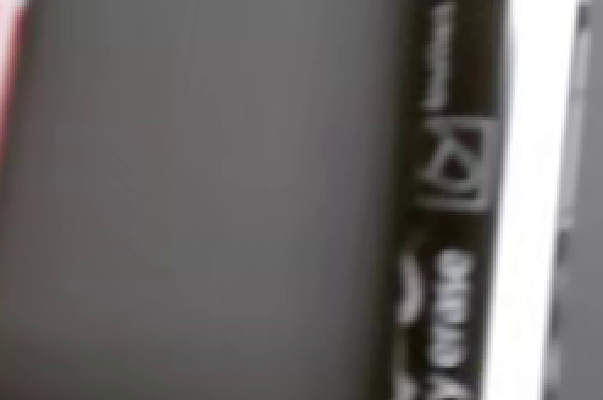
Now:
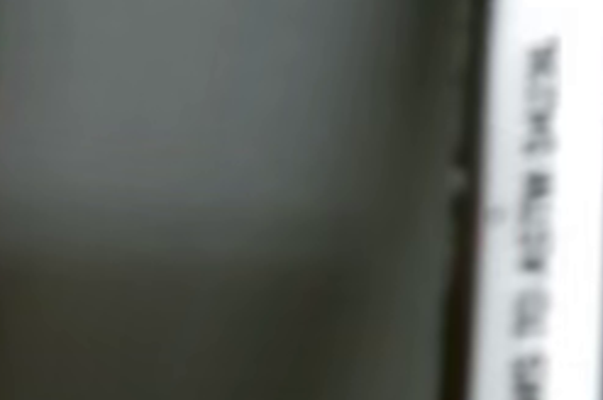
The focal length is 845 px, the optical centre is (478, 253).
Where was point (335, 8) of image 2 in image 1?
[299, 10]
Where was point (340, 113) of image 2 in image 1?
[304, 88]
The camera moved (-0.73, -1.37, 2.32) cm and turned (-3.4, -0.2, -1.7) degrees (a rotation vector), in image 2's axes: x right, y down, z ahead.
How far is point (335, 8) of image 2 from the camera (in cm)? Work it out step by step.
Same point in image 1: (299, 10)
Lens distortion: small
With the camera's turn undone = (299, 10) rotated by (3.4, 0.2, 1.7) degrees = (307, -50)
Disparity in y = -50 − 8 = -58 px
Pixels from centre = -50 − 253 = -303 px
Depth = (focal length × move down − pixels from centre × move ahead) / disparity = (845 × (-1.37) − (-303) × 2.32) / (-58) = (-1157.65 − (-702.96)) / (-58) = -454.69 / (-58) = 7.8 cm
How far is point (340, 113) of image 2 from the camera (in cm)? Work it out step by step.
Same point in image 1: (304, 88)
Lens distortion: small
With the camera's turn undone = (304, 88) rotated by (3.4, 0.2, 1.7) degrees = (310, 30)
Disparity in y = 30 − 113 = -83 px
Pixels from centre = 30 − 253 = -223 px
Depth = (focal length × move down − pixels from centre × move ahead) / disparity = (845 × (-1.37) − (-223) × 2.32) / (-83) = (-1157.65 − (-517.36)) / (-83) = -640.29 / (-83) = 7.7 cm
